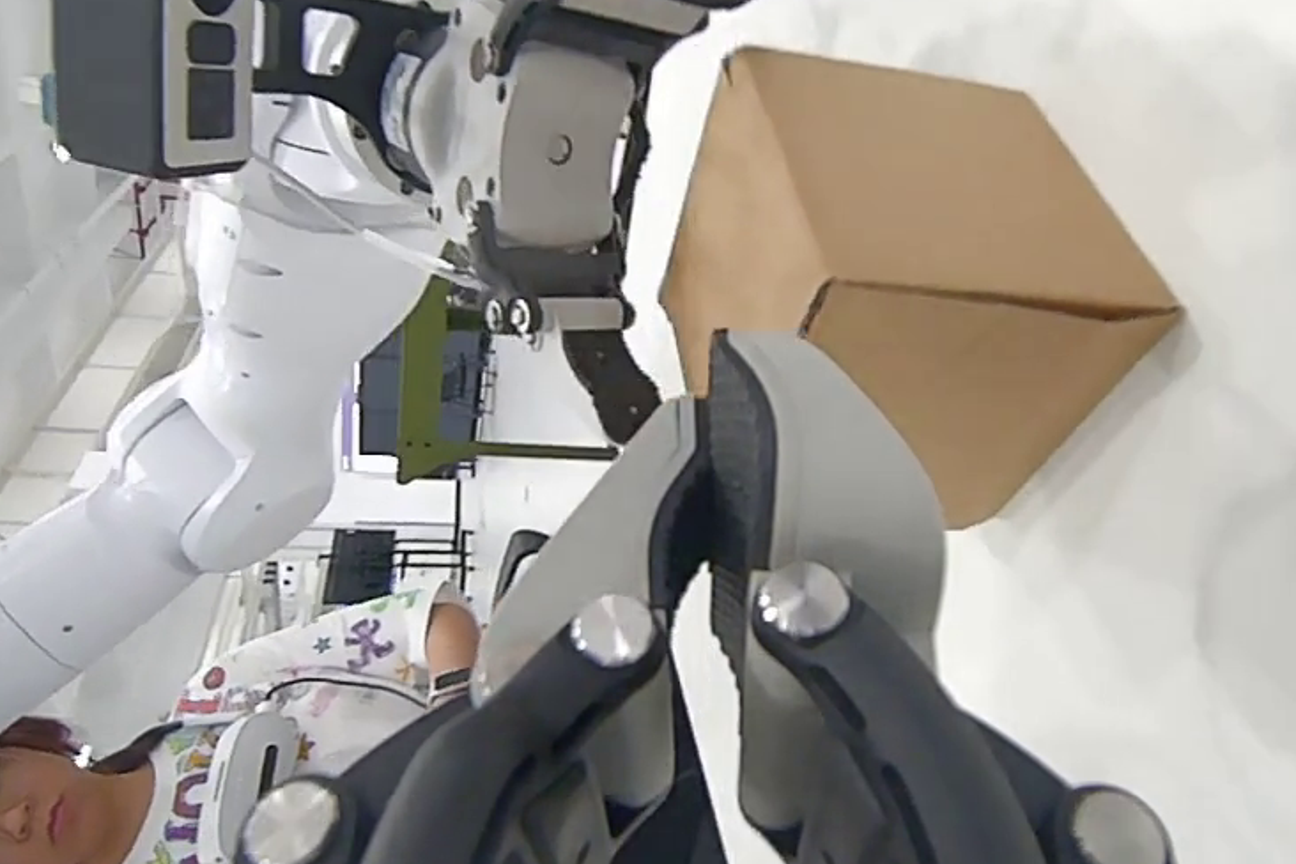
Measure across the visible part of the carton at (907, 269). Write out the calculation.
True size ≈ 11.2 cm
Edges: (696, 160), (1120, 379)
Size in pixels = sqrt((1120 - 696)^2 + (379 - 160)^2) = 477 px
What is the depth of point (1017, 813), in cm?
6.8
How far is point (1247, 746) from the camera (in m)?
0.15
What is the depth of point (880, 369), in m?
0.17
